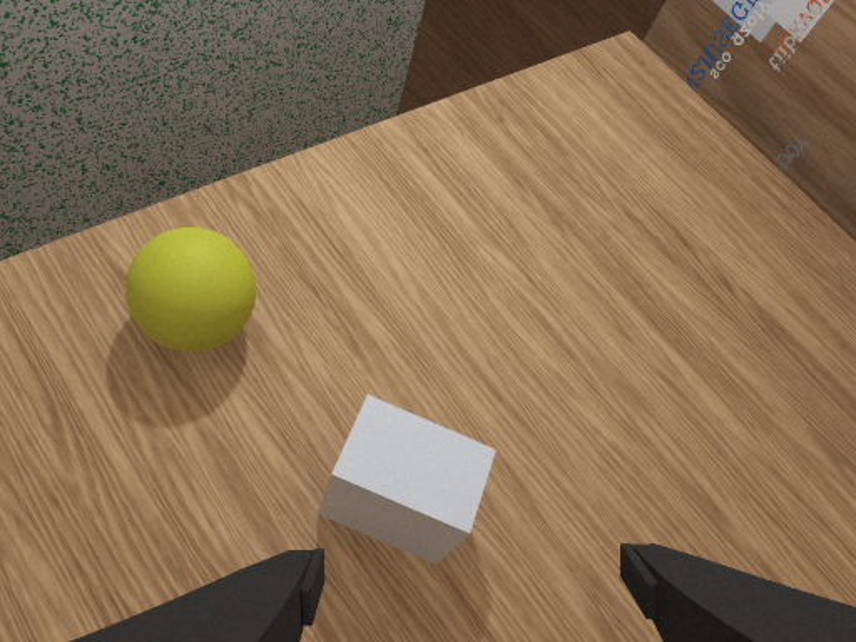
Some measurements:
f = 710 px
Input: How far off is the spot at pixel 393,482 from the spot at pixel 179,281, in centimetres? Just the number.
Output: 14
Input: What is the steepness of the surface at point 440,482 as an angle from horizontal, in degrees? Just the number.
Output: 0
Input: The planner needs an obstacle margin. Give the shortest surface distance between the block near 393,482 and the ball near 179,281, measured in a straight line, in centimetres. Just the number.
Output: 8
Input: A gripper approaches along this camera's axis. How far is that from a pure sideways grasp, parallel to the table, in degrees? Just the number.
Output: 56
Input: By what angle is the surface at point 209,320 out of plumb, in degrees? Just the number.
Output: 26
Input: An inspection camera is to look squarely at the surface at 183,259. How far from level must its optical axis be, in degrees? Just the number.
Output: 82
